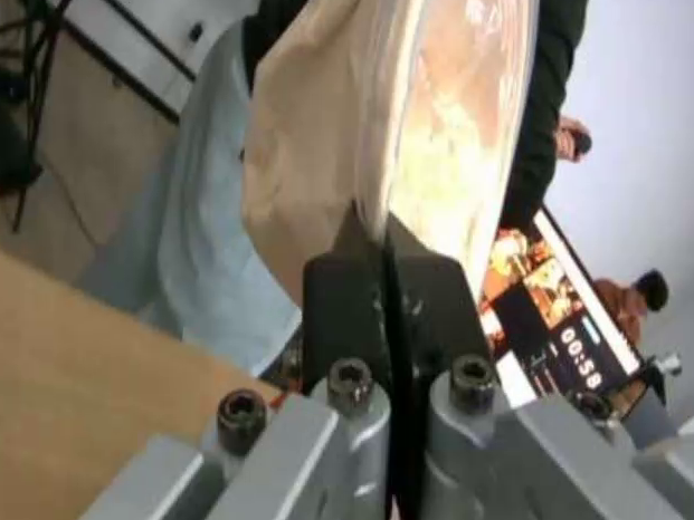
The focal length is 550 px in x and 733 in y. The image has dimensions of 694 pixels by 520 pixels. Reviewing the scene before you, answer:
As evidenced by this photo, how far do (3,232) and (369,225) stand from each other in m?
1.809

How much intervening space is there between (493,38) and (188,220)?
31.64 inches

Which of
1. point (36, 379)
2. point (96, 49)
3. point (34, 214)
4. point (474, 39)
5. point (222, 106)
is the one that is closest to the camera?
point (474, 39)

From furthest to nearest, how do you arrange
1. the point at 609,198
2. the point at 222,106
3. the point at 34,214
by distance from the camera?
the point at 609,198
the point at 34,214
the point at 222,106

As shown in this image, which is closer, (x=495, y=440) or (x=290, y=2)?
(x=495, y=440)

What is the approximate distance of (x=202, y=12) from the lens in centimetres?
260.3

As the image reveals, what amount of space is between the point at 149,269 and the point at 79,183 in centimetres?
121.4

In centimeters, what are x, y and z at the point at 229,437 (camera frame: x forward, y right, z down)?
(9.3, -2.0, 2.3)

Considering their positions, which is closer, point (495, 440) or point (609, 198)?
point (495, 440)

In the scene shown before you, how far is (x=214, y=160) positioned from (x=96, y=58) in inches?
78.85

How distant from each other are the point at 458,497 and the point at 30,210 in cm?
196.9

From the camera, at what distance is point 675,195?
432.2cm

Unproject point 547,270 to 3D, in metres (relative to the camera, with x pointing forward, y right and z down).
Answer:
(1.433, 0.518, 0.020)

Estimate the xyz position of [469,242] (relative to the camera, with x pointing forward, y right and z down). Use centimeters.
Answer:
(23.7, 5.3, -0.6)

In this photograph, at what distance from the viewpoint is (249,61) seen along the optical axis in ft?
3.007

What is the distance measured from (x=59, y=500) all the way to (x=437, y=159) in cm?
40.0

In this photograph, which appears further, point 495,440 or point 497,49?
point 497,49

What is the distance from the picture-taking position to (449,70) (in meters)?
0.213

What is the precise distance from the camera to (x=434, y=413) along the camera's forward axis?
0.094 metres

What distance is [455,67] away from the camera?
21.4cm

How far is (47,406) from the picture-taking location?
48.1cm

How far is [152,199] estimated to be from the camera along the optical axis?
3.429 ft

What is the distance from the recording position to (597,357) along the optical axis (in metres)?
1.302
